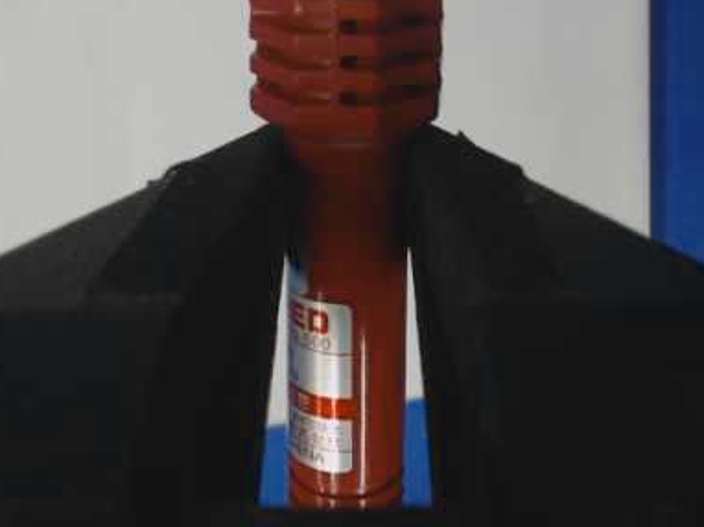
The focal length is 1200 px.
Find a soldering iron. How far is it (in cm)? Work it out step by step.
Location: (343, 253)
Edge pixels: (253, 75), (439, 75)
Size in pixels = 439 - 253 = 186 px
True size ≈ 2.4 cm
Depth = focal length · true size / size in pixels = 1200 · 2.4 / 186 = 15.5 cm
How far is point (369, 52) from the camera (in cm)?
14.4
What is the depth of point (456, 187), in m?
0.117
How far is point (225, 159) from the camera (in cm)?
12.8
